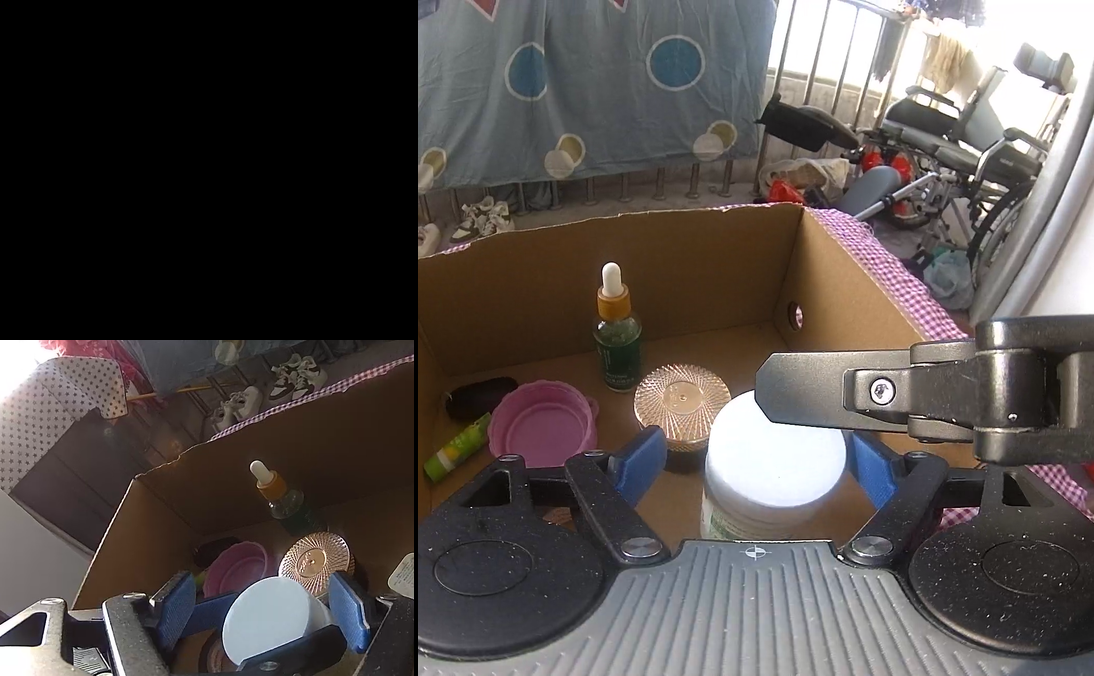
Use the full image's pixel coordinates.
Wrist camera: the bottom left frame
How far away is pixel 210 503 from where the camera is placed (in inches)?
15.34

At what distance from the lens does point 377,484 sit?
29.8cm

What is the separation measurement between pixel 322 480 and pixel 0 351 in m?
1.934

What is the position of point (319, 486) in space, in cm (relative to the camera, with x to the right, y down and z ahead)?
(9.9, -1.8, 32.4)

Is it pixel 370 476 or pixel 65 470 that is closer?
pixel 370 476

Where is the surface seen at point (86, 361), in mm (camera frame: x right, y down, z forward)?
(-454, -521, 1268)

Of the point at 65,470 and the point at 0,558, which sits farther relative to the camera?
the point at 65,470

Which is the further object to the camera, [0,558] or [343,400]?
[0,558]

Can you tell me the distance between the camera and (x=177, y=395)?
6.095 feet

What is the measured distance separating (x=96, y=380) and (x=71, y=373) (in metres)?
0.101

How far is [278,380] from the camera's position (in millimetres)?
1503

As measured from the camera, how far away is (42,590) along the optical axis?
0.978 meters

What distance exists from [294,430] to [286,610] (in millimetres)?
163

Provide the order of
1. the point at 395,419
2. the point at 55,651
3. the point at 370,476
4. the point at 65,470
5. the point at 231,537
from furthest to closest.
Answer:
the point at 65,470 → the point at 231,537 → the point at 370,476 → the point at 395,419 → the point at 55,651

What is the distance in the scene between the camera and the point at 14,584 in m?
0.918

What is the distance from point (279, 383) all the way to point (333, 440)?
4.308 feet

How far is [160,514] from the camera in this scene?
40.7 centimetres

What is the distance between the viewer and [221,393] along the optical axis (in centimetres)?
180.5

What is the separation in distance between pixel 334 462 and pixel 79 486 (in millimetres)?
1060

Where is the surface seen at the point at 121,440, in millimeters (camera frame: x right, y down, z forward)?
(-322, -244, 1368)

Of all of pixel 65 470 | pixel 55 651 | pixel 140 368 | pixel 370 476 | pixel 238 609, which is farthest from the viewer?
pixel 140 368

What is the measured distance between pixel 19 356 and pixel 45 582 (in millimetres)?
1272

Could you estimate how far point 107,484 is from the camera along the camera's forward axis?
129.6 centimetres
